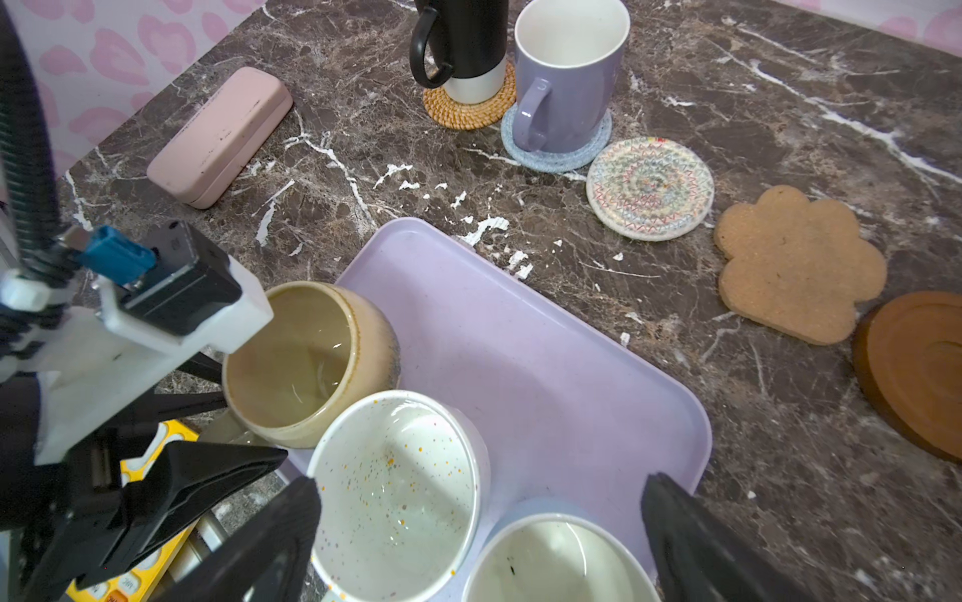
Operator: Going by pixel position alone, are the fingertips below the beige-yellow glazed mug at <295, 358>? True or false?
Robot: True.
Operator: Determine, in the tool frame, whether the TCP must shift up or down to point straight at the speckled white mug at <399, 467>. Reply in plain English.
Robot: It's down.
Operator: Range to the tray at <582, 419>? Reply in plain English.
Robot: Around 25.0 centimeters.
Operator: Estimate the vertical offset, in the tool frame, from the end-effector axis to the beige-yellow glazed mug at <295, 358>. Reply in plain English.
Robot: Move 6.0 centimeters down.
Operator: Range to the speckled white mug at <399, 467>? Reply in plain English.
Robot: Around 24.7 centimeters.
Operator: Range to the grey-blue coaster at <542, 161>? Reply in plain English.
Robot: Around 32.8 centimeters.
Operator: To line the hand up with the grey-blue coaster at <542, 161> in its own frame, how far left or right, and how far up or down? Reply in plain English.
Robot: It's 6.7 centimeters right and 5.2 centimeters up.
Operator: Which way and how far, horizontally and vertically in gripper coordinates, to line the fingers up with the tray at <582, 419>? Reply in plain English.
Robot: Move 8.0 centimeters right and 9.8 centimeters down.
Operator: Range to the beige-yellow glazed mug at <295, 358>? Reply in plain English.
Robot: Around 24.9 centimeters.
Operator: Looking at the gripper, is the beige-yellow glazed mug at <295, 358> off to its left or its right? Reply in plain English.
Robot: Left for the beige-yellow glazed mug at <295, 358>.
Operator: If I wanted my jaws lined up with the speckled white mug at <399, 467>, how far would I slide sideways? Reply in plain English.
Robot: My estimate is 5.5 centimeters left.
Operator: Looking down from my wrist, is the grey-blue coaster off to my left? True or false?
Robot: false
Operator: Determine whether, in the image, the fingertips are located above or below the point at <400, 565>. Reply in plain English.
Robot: In the image, the fingertips are above the point at <400, 565>.
